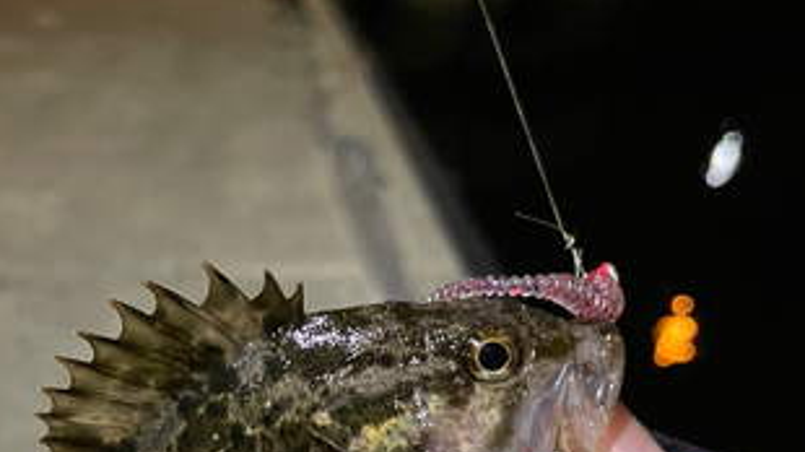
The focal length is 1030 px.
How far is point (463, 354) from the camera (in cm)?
18.1
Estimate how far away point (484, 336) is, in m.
0.180
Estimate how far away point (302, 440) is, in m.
0.181
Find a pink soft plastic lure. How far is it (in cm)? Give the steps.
Pixel: (549, 289)
Endpoints: (429, 294), (621, 294)
Span in pixels = 621 - 429 = 192 px
Real span ≈ 3.4 cm
Distance from the camera = focal length * real span / span in pixels = 1030 * 3.4 / 192 = 18.2 cm
